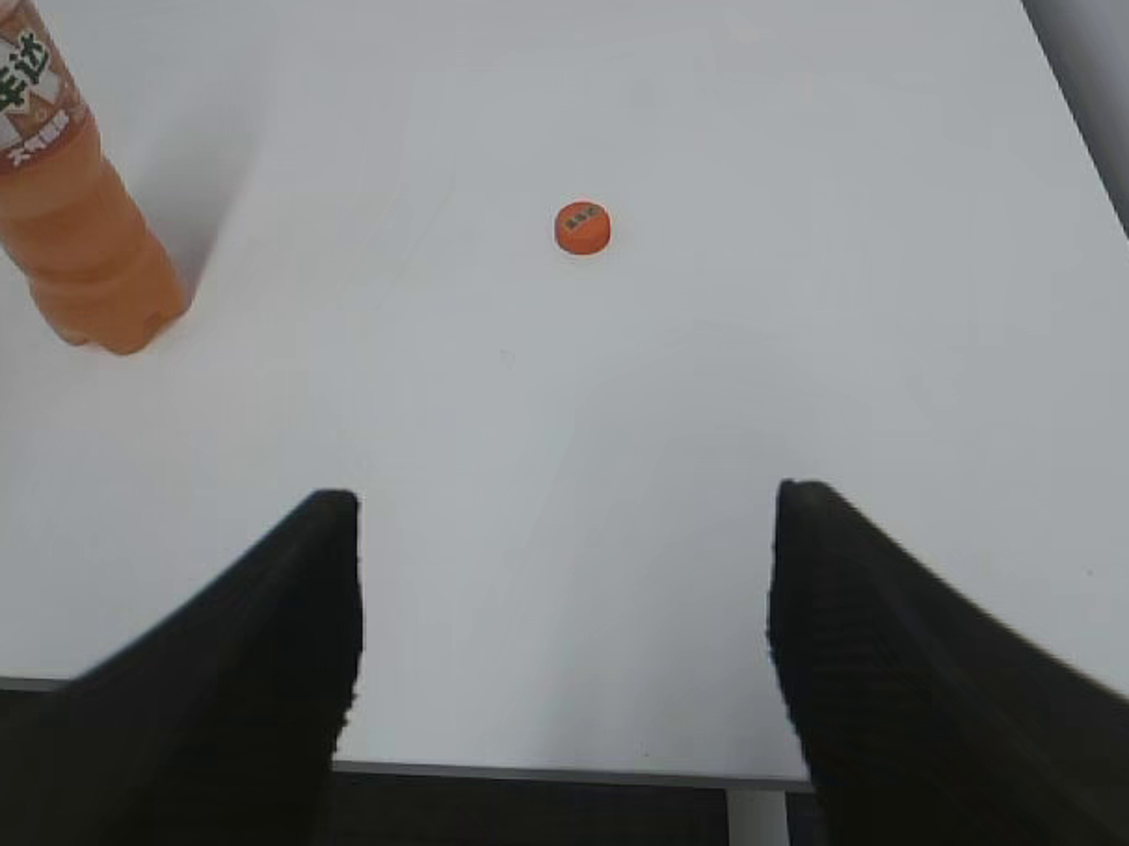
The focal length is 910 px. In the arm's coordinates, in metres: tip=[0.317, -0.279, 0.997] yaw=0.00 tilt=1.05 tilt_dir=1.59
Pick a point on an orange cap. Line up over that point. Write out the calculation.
Orange cap: pixel (584, 224)
Going straight down, the gripper lands at: (575, 843)
Offset right in the picture ≈ 0.009 m
Offset up in the picture ≈ 0.276 m
Picture right, in the arm's axes = (cos(yaw), sin(yaw)) = (cos(0.00), sin(0.00)) = (1.000, 0.000)
Picture up, in the arm's axes = (-sin(yaw), cos(yaw)) = (0.000, 1.000)
Move = offset right * picture right + offset up * picture up = 0.009 * (1.000, 0.000) + 0.276 * (0.000, 1.000) = (0.009, 0.276) m
New position = tip + move = (0.317, -0.279) + (0.009, 0.276) = (0.326, -0.003) m
Length of the move = sqrt(0.009^2 + 0.276^2) = 0.276 m
Lined up to begin with (within 0.02 m)? 0.276 >= 0.02, so no
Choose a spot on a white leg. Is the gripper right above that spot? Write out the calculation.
White leg: pixel (754, 809)
Going straight down, the gripper lands at: (575, 843)
Offset right in the picture ≈ 0.066 m
Offset up in the picture ≈ 0.013 m
Picture right, in the arm's axes = (cos(yaw), sin(yaw)) = (cos(0.00), sin(0.00)) = (1.000, 0.000)
Picture up, in the arm's axes = (-sin(yaw), cos(yaw)) = (0.000, 1.000)
Move = offset right * picture right + offset up * picture up = 0.066 * (1.000, 0.000) + 0.013 * (0.000, 1.000) = (0.066, 0.013) m
New position = tip + move = (0.317, -0.279) + (0.066, 0.013) = (0.383, -0.266) m
Length of the move = sqrt(0.066^2 + 0.013^2) = 0.067 m
Lined up (within 0.02 m)? 0.067 >= 0.02, so no
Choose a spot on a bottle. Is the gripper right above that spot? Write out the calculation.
Bottle: pixel (105, 287)
Going straight down, the gripper lands at: (575, 843)
Offset right in the picture ≈ -0.198 m
Offset up in the picture ≈ 0.209 m
Picture right, in the arm's axes = (cos(yaw), sin(yaw)) = (cos(0.00), sin(0.00)) = (1.000, 0.000)
Picture up, in the arm's axes = (-sin(yaw), cos(yaw)) = (0.000, 1.000)
Move = offset right * picture right + offset up * picture up = -0.198 * (1.000, 0.000) + 0.209 * (0.000, 1.000) = (-0.198, 0.209) m
New position = tip + move = (0.317, -0.279) + (-0.198, 0.209) = (0.119, -0.070) m
Length of the move = sqrt((-0.198)^2 + 0.209^2) = 0.288 m
Lined up (within 0.02 m)? 0.288 >= 0.02, so no
